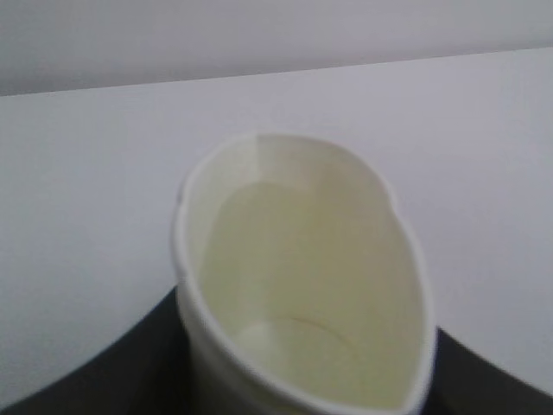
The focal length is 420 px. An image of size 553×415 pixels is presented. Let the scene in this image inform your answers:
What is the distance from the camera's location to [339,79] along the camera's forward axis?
375 millimetres

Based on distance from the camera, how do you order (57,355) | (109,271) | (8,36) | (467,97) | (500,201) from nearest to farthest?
(57,355) < (109,271) < (500,201) < (8,36) < (467,97)

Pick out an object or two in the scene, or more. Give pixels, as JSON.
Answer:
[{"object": "cup", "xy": [302, 285]}]

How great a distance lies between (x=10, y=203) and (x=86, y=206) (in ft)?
0.120

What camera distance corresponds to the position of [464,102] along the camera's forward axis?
357mm

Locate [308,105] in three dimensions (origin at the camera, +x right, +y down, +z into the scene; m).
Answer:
(0.025, -0.069, 0.331)

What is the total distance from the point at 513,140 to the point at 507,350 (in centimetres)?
19.0

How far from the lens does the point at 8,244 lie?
0.637 feet

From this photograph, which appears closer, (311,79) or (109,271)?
(109,271)

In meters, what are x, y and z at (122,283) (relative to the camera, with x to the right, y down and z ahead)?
(-0.066, 0.038, 0.182)

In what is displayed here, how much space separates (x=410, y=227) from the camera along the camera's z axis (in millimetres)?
223

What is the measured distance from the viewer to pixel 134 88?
1.089 feet

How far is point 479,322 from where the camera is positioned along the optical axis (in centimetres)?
18.0

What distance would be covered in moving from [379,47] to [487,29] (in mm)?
133

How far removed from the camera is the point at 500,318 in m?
0.182

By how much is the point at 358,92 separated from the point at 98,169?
0.709 ft

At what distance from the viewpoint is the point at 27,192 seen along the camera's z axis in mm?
225

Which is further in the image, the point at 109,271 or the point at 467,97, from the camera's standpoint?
the point at 467,97
